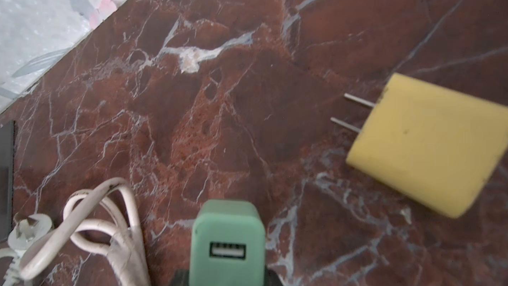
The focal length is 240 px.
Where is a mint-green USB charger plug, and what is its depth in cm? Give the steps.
Pixel: (229, 233)
Endpoints: (189, 270), (264, 274)
Size in the image = sqrt((264 - 189)^2 + (274 - 270)^2) = 75 px
Physical size ≈ 2.5 cm
Distance from the camera = focal length * physical size / size in the image = 240 * 2.5 / 75 = 8.0 cm
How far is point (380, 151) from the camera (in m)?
0.100
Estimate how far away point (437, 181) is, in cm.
9.0
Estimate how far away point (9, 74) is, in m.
0.340
